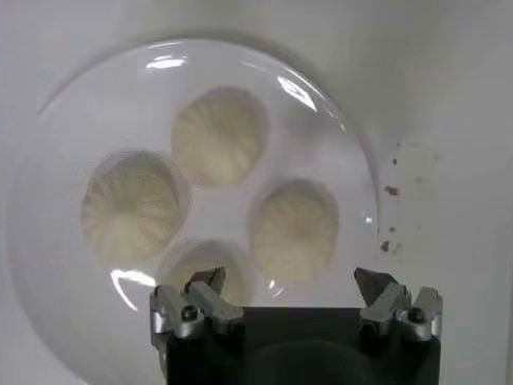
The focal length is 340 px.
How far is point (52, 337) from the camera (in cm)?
29.3
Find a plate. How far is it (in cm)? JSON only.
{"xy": [62, 115], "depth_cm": 27.6}
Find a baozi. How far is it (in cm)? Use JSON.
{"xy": [220, 136], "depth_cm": 30.9}
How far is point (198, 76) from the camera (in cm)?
29.8
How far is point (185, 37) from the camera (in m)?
0.309
